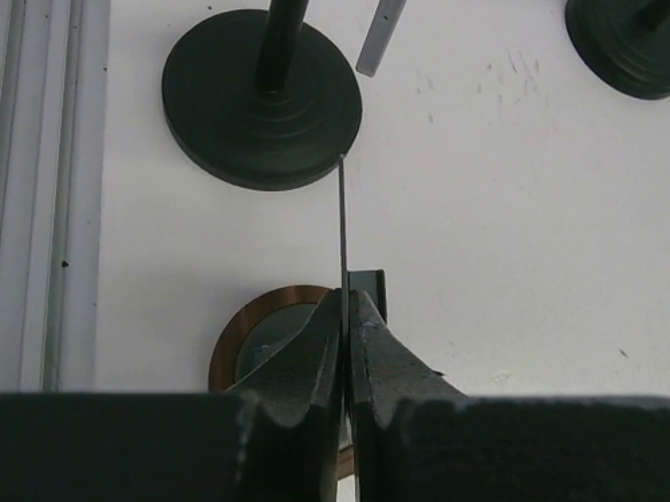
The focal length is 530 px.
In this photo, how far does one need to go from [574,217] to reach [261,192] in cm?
20.0

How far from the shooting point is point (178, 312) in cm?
25.8

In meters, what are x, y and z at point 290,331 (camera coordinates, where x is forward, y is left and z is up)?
(0.258, 0.022, -0.039)

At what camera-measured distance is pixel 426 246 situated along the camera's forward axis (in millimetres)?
302

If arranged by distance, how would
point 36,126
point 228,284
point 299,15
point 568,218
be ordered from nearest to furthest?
point 299,15, point 228,284, point 36,126, point 568,218

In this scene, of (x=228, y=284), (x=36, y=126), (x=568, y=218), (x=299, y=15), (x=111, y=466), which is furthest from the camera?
(x=568, y=218)

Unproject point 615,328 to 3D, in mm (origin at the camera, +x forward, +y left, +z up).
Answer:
(315, -172, -48)

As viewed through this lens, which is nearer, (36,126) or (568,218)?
(36,126)

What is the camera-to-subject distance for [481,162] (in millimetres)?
330

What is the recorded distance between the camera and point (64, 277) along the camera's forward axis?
260mm

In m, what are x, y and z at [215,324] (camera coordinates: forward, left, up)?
(0.260, 0.059, -0.036)

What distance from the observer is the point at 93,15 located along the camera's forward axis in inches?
12.13

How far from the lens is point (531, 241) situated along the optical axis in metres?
0.32

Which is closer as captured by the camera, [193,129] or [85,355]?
[85,355]

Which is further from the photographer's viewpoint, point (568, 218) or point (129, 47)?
point (568, 218)

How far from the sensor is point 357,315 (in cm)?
12.2

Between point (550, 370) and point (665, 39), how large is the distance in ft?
0.92

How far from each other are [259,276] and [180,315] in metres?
0.04

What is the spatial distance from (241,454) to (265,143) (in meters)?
0.26

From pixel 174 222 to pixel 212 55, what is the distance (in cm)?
9.6

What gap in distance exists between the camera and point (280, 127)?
0.28 metres

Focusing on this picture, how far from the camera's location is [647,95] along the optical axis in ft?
1.25

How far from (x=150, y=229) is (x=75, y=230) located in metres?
0.04
